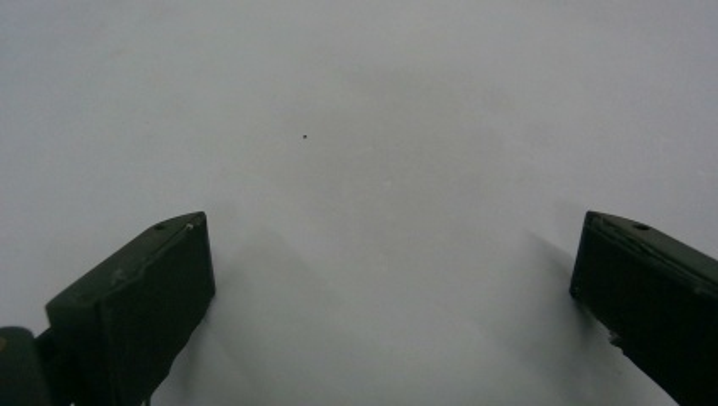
Which is more close to camera, pixel (x=154, y=335) or pixel (x=366, y=269)?
pixel (x=154, y=335)
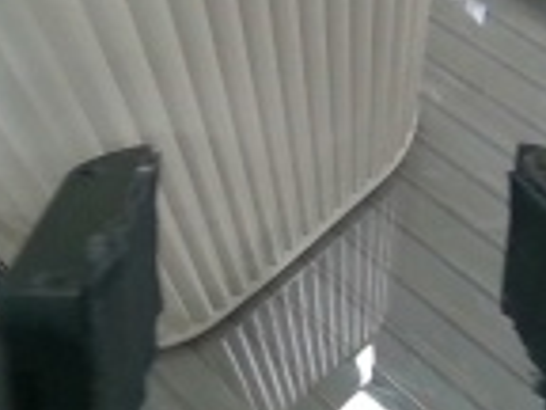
Which is more close to camera, pixel (x=400, y=165) or pixel (x=267, y=199)?
pixel (x=267, y=199)
